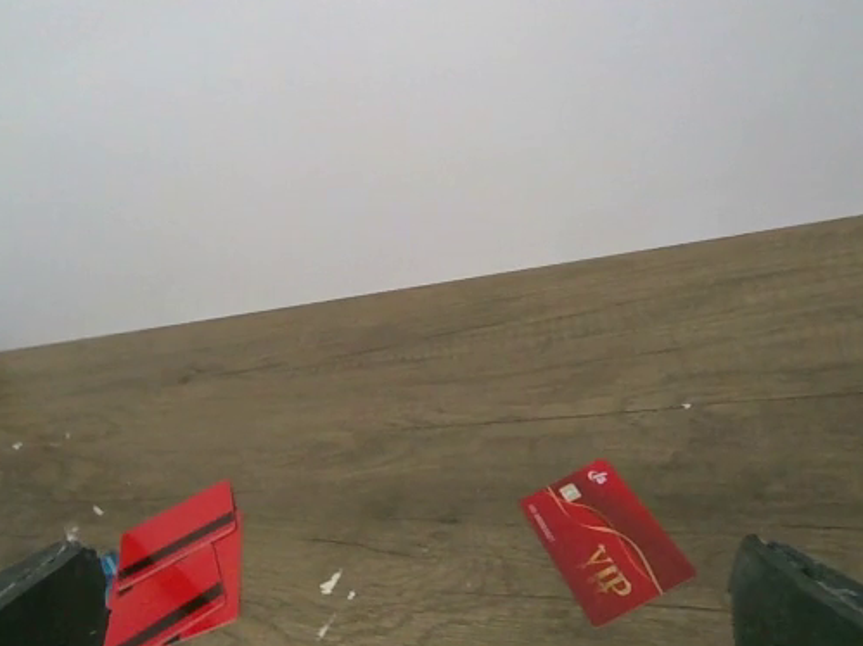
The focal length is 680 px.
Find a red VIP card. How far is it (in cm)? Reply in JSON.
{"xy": [614, 557], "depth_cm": 33.0}
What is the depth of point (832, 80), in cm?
40.5
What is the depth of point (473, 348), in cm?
49.9
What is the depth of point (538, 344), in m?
0.474
